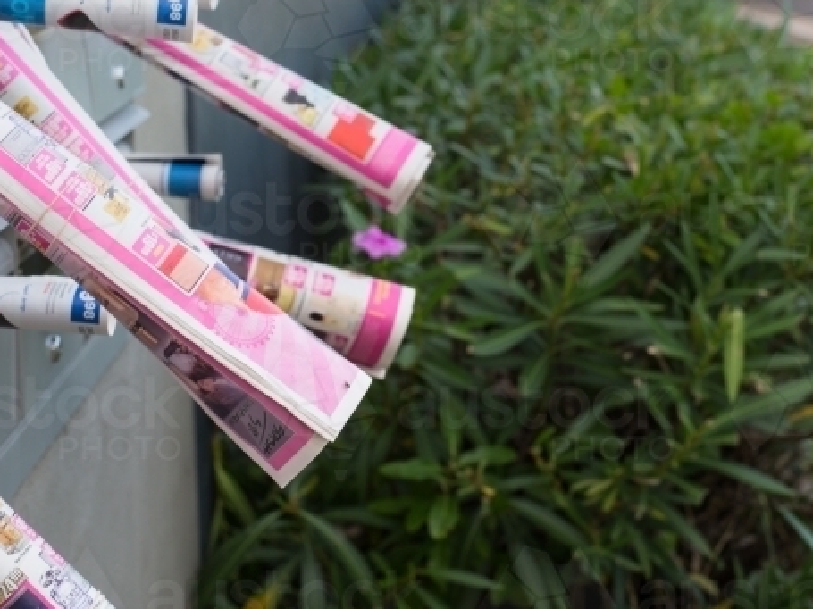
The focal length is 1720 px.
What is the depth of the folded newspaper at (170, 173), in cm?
166.3
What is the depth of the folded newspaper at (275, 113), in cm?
151.5
